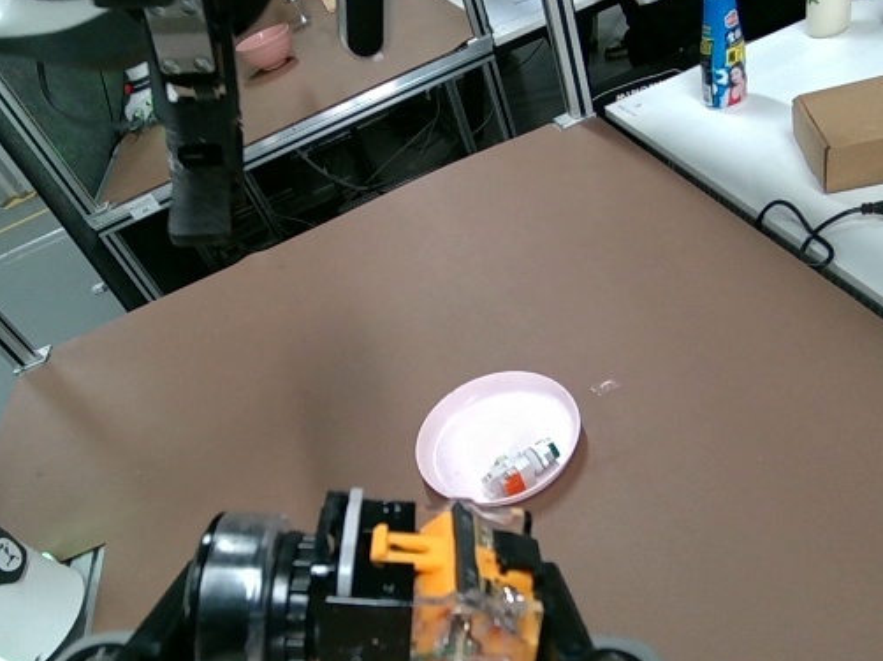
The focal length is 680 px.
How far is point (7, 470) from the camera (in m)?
1.066
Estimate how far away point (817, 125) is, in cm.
90.8
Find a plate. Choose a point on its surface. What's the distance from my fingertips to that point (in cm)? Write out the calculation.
Where the fingertips would meet: at (378, 593), depth ≈ 16.4 cm
Plate: at (502, 412), depth ≈ 78.2 cm
Forward = object depth - fingertip depth = 78.2 - 16.4 = 61.8 cm
Right of the fingertips ≈ 10.2 cm
Down from the fingertips ≈ 1.7 cm
Distance = √(forward² + right² + down²) = √(61.8² + 10.2² + 1.7²) = 62.7 cm
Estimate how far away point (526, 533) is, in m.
0.148
